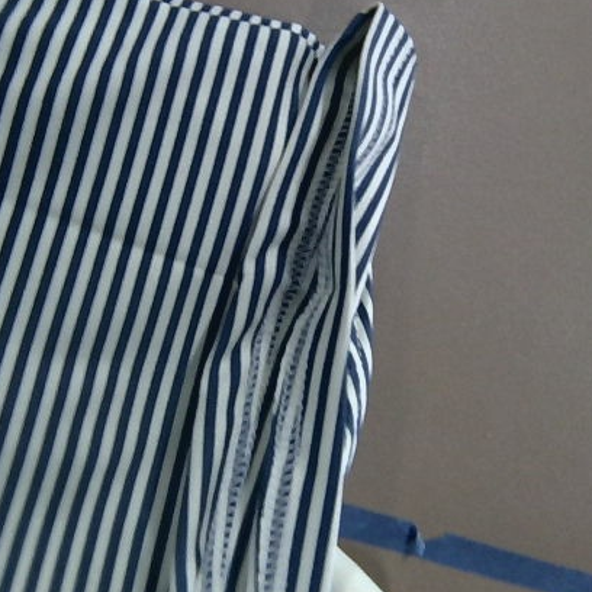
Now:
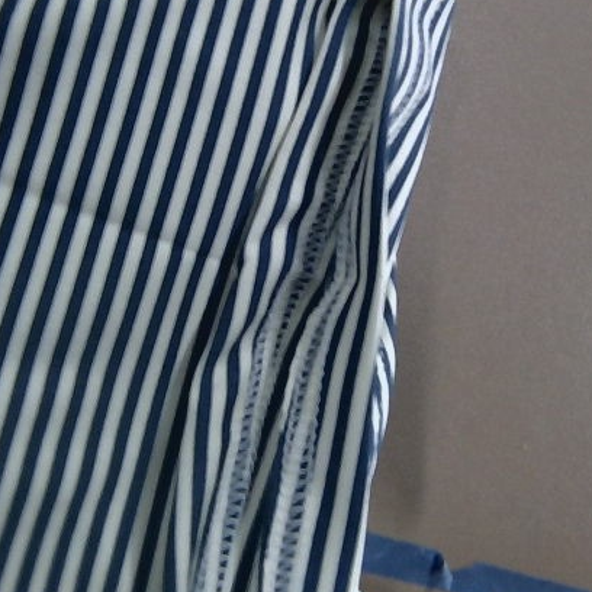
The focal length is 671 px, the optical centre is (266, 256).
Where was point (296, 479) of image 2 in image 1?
[286, 453]
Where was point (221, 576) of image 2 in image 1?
[227, 535]
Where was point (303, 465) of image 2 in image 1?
[292, 441]
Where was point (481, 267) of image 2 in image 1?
[446, 281]
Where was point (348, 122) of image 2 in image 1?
[327, 162]
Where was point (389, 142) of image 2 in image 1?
[357, 181]
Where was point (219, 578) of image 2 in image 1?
[226, 536]
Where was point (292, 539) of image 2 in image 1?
[283, 501]
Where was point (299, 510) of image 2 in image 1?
[289, 477]
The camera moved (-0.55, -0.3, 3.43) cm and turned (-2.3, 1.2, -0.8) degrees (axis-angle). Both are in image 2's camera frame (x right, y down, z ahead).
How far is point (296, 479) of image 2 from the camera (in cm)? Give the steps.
In image 1: (286, 453)
Lens distortion: small
Without the rotation = (286, 453) rotated by (2.3, -1.2, 0.8) degrees = (269, 424)
Parallax in y = 424 - 479 = -55 px
Pixels from centre = 424 - 256 = 168 px
Depth = (focal length * move down - pixels from centre * move ahead) / parallax = (671 * (-0.3) - 168 * 3.43) / (-55) = (-201.3 - 576.24) / (-55) = -777.54 / (-55) = 14.1 cm
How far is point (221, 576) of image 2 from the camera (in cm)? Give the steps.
In image 1: (227, 535)
Lens distortion: small
Without the rotation = (227, 535) rotated by (2.3, -1.2, 0.8) degrees = (210, 504)
Parallax in y = 504 - 576 = -72 px
Pixels from centre = 504 - 256 = 248 px
Depth = (focal length * move down - pixels from centre * move ahead) / parallax = (671 * (-0.3) - 248 * 3.43) / (-72) = (-201.3 - 850.64) / (-72) = -1051.94 / (-72) = 14.6 cm
